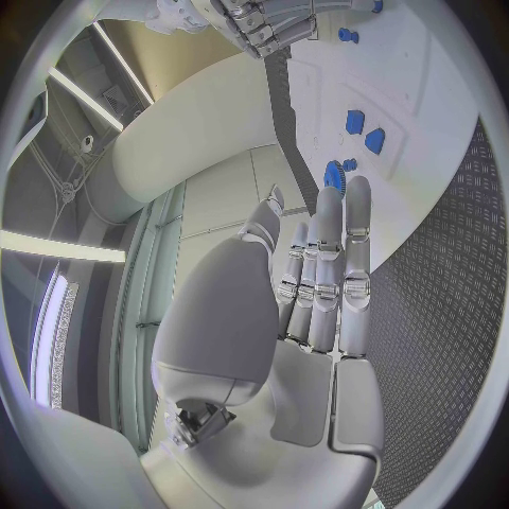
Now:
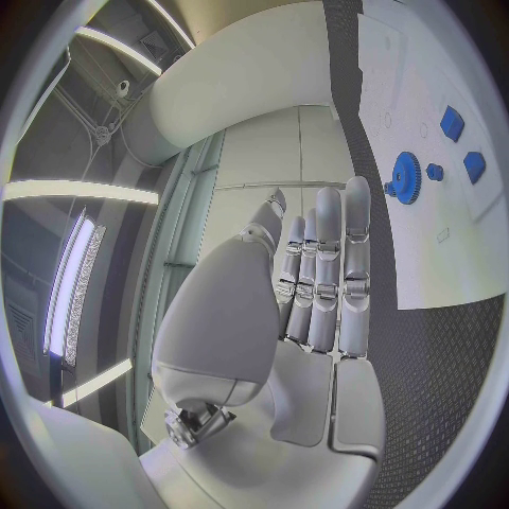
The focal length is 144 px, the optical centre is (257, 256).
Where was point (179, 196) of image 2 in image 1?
[145, 252]
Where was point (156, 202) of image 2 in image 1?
[123, 259]
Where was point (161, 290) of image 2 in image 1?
[137, 352]
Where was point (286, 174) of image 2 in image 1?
[246, 213]
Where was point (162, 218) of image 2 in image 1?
[130, 277]
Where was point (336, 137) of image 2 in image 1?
[287, 169]
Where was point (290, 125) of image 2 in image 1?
[244, 168]
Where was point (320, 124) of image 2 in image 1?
[272, 161]
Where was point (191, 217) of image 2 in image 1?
[159, 272]
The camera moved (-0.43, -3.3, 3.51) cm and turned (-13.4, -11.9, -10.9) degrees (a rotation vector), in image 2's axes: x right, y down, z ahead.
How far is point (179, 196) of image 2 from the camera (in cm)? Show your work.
In image 1: (145, 252)
Lens distortion: too large to triangulate
Depth by eye ≈ 198.1 cm
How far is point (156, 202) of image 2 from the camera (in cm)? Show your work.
In image 1: (123, 259)
Lens distortion: too large to triangulate
Depth by eye ≈ 136.8 cm
